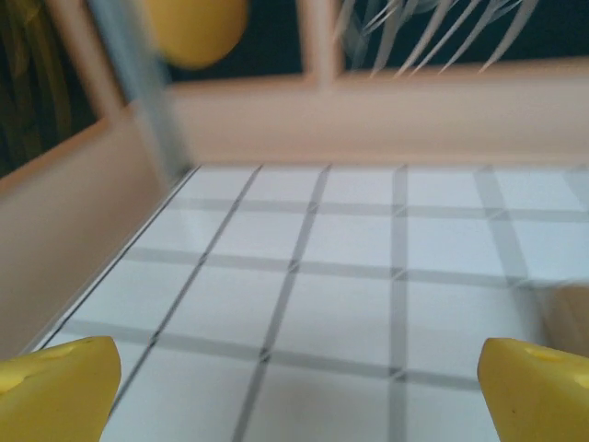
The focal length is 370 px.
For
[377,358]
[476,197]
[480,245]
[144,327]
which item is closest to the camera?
[377,358]

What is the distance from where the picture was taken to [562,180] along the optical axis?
41.5cm

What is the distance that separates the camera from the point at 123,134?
499mm

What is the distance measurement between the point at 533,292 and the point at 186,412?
0.938 feet

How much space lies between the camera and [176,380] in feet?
0.897

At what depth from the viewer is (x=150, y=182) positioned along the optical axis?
0.546m

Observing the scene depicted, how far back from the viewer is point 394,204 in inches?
16.50

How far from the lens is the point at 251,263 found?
1.208 feet

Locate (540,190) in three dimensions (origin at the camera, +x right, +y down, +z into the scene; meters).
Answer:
(0.279, -0.037, 0.406)

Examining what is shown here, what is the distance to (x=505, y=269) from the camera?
1.050 ft

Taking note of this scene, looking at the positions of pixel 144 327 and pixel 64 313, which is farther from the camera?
pixel 64 313

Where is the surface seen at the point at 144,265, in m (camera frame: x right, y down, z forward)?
(-0.159, 0.045, 0.388)

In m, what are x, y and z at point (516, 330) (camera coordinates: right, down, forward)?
(0.168, 0.080, 0.271)

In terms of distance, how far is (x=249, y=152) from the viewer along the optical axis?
572 millimetres

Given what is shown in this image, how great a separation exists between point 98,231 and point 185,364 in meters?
0.238

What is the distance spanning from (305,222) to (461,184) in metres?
0.195

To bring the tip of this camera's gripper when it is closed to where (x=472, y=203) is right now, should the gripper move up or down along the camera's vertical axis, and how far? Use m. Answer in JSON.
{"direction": "up", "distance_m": 0.055}

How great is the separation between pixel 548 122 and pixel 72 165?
57.3 cm

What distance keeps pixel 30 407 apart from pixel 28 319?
353 millimetres

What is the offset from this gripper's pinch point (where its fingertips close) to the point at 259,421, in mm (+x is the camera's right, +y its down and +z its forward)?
(-23, 98, 148)

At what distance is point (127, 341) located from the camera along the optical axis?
30.9cm

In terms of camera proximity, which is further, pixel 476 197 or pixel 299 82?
pixel 299 82

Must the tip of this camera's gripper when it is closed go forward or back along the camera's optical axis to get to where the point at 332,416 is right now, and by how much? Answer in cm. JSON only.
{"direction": "forward", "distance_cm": 14.4}

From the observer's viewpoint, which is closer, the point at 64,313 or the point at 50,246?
the point at 64,313

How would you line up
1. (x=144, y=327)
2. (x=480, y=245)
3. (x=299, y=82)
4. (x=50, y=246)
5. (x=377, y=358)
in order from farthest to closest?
(x=299, y=82), (x=50, y=246), (x=480, y=245), (x=144, y=327), (x=377, y=358)

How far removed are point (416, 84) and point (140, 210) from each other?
0.407 meters

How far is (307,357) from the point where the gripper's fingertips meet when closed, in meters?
0.194
